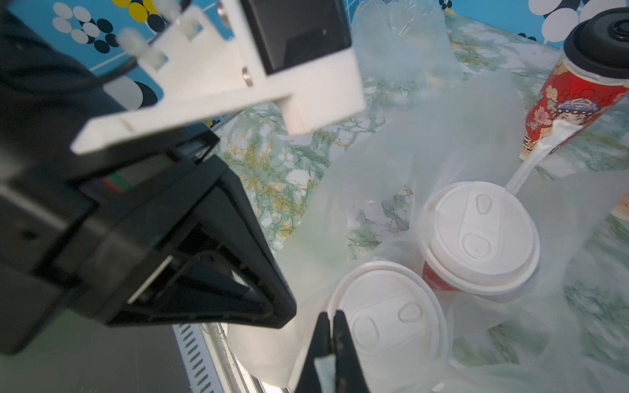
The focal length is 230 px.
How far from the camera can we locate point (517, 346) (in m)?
0.277

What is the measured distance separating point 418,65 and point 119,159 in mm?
614

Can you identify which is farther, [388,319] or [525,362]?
[525,362]

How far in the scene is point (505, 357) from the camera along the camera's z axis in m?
0.275

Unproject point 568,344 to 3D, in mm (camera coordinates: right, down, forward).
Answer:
(308, 169, 267)

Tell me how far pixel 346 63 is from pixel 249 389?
0.391 meters

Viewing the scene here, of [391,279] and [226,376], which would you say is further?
[226,376]

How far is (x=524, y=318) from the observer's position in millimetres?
287

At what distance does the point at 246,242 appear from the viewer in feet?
0.364

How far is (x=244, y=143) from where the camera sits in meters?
0.538

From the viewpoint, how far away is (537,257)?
0.175 m

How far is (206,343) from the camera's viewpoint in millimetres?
358

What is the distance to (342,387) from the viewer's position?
60 millimetres

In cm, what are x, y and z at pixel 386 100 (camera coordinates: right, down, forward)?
(16.1, -20.0, 50.3)

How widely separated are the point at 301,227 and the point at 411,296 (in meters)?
0.251

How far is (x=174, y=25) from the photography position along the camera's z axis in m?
0.080

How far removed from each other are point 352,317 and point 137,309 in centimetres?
13.6

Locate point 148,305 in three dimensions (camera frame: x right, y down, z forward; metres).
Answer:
(-0.071, 0.044, 0.102)

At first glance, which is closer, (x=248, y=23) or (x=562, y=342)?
(x=248, y=23)

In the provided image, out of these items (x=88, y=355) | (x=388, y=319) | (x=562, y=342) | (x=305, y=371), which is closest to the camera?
(x=305, y=371)

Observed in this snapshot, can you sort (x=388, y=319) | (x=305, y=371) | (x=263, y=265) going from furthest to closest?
(x=388, y=319) > (x=263, y=265) > (x=305, y=371)

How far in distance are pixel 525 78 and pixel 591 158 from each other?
0.628 feet

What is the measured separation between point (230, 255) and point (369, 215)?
31.8cm
